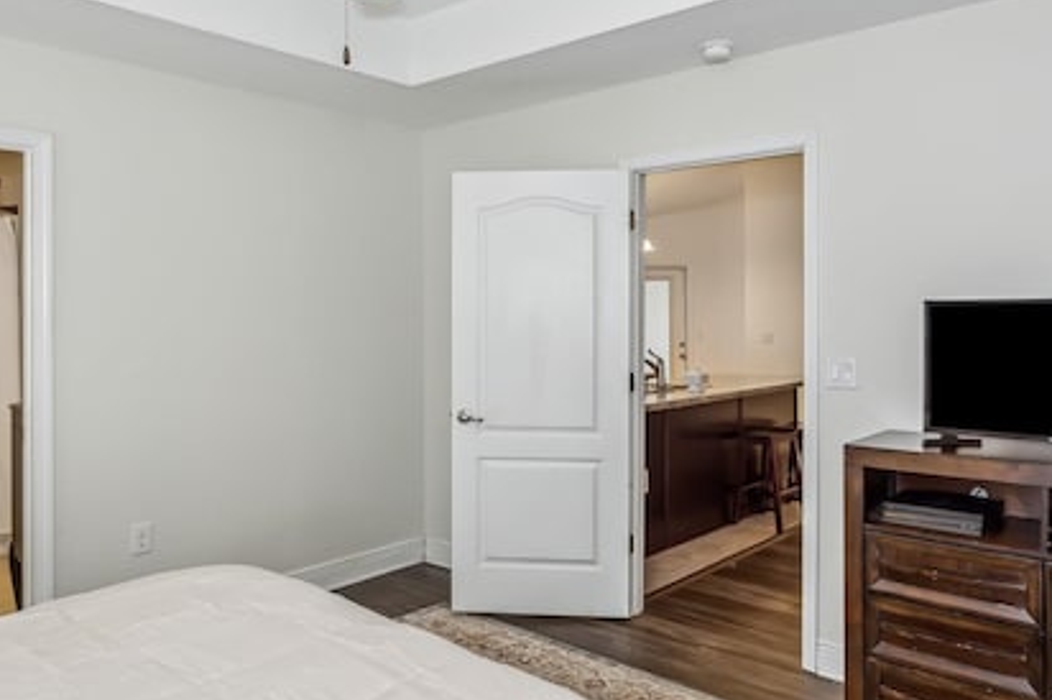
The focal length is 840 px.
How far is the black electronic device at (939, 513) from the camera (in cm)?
258.0
